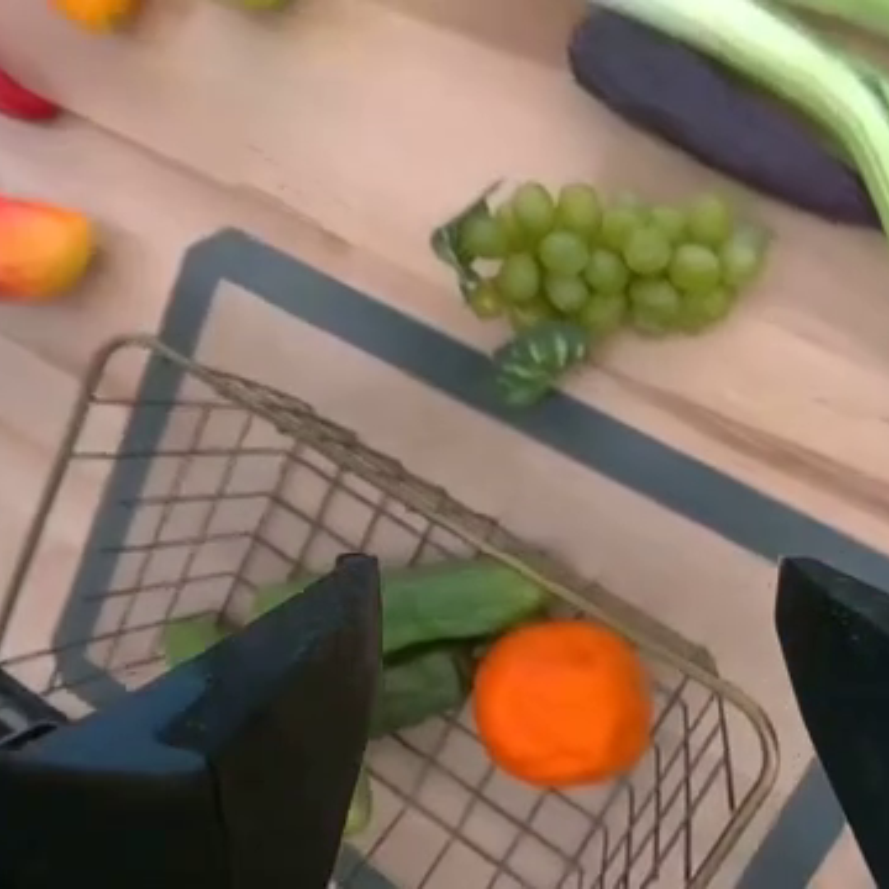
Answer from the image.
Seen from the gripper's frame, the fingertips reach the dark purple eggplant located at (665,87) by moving 4.9 centimeters to the right, 8.1 centimeters up and 26.2 centimeters forward.
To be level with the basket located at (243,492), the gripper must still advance 30.2 centimeters.
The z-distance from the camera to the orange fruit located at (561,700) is 31.9 centimeters.
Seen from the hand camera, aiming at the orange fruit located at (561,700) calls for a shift down.
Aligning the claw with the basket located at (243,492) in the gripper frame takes 16.0 centimeters to the left and 11.7 centimeters down.
